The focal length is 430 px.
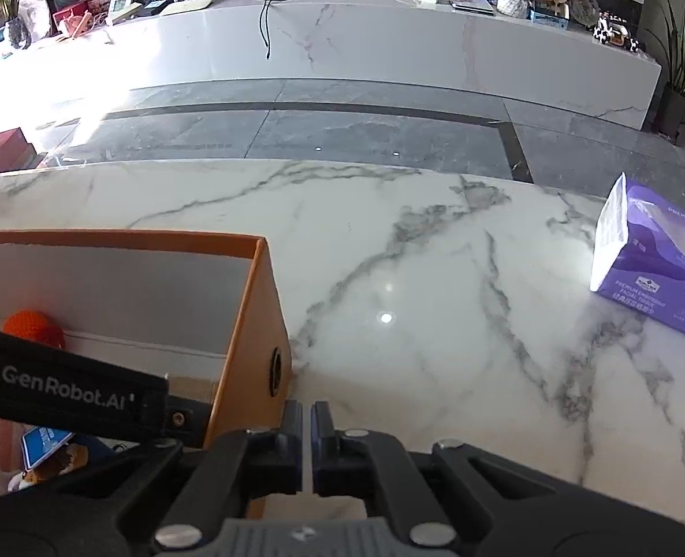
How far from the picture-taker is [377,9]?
125.1 cm

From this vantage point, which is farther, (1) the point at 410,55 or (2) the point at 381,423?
(1) the point at 410,55

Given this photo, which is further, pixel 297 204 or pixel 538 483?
pixel 297 204

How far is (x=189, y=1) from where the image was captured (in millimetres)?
1354

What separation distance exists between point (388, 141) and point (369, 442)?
119.5cm

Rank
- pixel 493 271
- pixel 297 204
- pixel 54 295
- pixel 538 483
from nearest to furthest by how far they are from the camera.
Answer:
pixel 538 483, pixel 54 295, pixel 493 271, pixel 297 204

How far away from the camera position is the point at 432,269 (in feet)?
1.105

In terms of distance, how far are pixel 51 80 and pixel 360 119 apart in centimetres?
142.9

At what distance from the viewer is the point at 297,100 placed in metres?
1.372

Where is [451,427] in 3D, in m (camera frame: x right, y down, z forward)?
(0.069, 0.091, 0.254)

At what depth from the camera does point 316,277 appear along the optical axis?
13.09 inches

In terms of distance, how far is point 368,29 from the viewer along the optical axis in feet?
4.304

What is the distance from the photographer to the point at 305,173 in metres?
0.419

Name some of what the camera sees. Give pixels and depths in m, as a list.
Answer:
- purple tissue pack [678,277]: 0.261 m

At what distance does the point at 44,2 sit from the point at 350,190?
2090 mm

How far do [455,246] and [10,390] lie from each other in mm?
330

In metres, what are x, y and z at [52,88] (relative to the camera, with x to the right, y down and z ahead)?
(-1.297, -0.907, 1.515)

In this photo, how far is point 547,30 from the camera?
1193 mm
